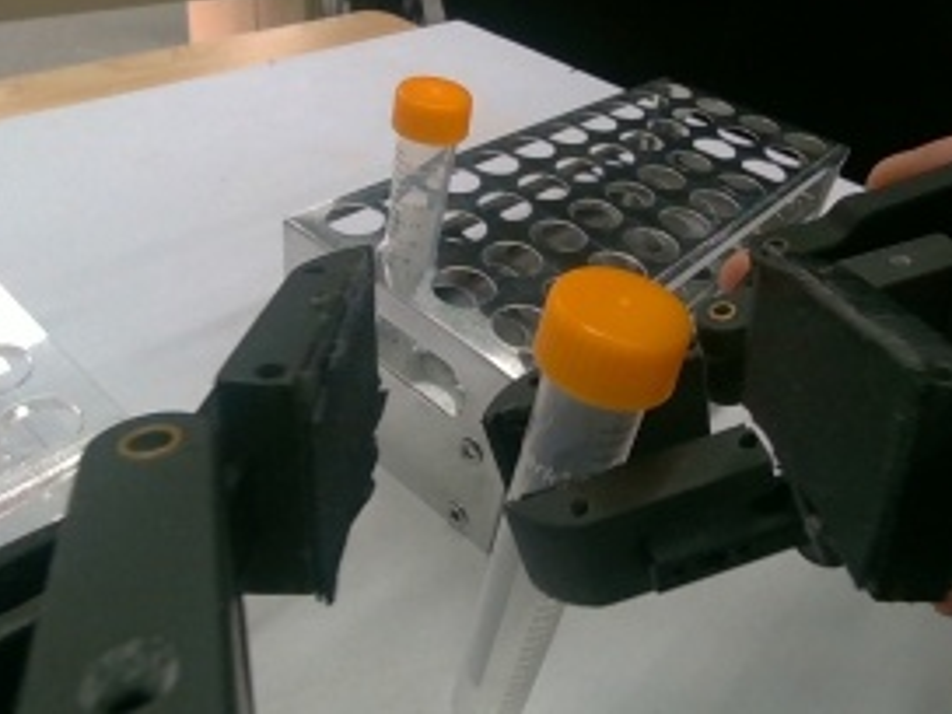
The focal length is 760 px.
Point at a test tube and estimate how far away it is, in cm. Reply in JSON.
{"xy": [432, 99], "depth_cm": 19.9}
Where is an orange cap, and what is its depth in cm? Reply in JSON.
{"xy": [614, 337], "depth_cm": 10.1}
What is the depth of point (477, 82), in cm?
55.1
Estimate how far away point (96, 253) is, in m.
0.332
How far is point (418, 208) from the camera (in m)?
0.217
